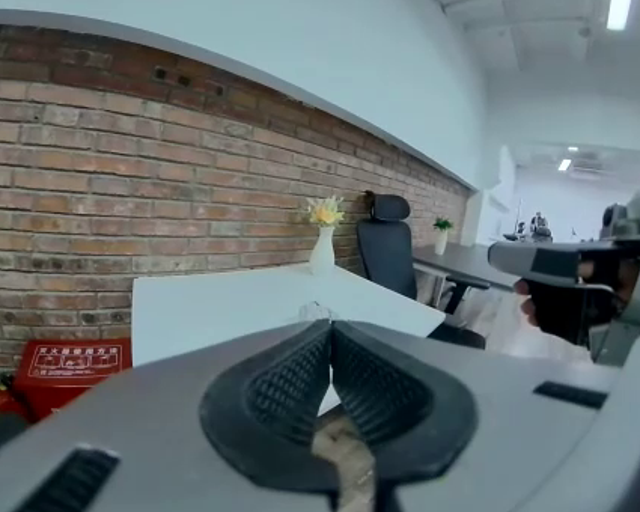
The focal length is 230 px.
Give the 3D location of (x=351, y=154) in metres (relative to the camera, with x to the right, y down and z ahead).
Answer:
(0.161, -0.511, 1.064)

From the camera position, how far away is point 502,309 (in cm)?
249.4

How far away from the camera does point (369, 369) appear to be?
0.090m

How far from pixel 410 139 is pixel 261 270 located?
1079mm

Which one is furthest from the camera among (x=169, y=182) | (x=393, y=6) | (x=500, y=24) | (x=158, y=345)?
(x=500, y=24)

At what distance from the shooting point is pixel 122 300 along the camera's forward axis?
24.41 inches

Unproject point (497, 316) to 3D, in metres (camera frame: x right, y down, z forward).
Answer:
(2.066, 0.807, 2.308)

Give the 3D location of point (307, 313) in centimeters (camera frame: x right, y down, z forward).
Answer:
(-2.9, 14.0, 55.3)

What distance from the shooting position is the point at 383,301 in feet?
2.568

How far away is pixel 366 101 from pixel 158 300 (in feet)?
3.534

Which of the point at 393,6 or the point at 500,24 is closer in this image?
the point at 393,6

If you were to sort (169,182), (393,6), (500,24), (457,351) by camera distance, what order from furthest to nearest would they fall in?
(500,24)
(393,6)
(169,182)
(457,351)

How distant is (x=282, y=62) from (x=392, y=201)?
872 millimetres

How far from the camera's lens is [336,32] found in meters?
0.636

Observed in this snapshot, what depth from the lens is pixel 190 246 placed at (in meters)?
0.719

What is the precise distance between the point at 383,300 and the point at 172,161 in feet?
2.733

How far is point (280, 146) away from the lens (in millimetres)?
811

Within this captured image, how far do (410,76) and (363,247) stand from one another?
1.047 metres

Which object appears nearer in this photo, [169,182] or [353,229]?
[169,182]

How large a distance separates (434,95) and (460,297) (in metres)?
1.366

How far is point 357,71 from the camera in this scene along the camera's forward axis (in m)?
0.765

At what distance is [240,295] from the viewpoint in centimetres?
68.7
